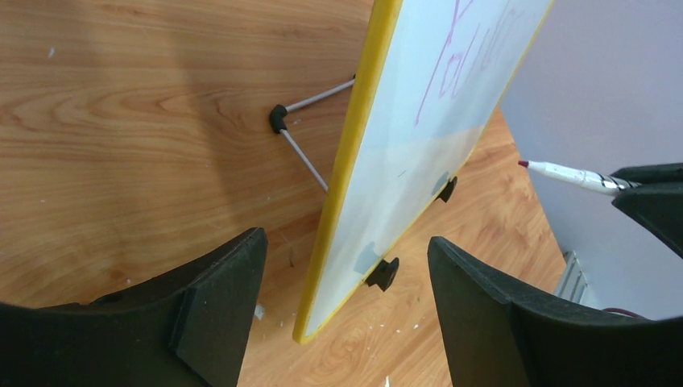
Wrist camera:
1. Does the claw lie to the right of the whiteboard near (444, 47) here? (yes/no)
no
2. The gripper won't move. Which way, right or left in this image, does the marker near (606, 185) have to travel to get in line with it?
left
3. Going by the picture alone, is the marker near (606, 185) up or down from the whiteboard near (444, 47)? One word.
down
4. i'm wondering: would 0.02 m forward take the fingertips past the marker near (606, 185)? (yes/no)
no
